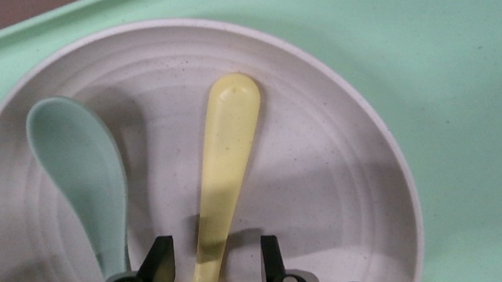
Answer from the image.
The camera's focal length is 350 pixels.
How long does the grey-green spoon at (72, 143) measure from end to end? Answer: About 7.1 centimetres, I think.
How much distance separates the camera from the grey-green spoon at (72, 143)? Answer: Approximately 15.4 centimetres.
What is the true 3D distance from the plate at (329, 186) to the grey-green spoon at (72, 143)? Answer: It's about 11.9 centimetres.
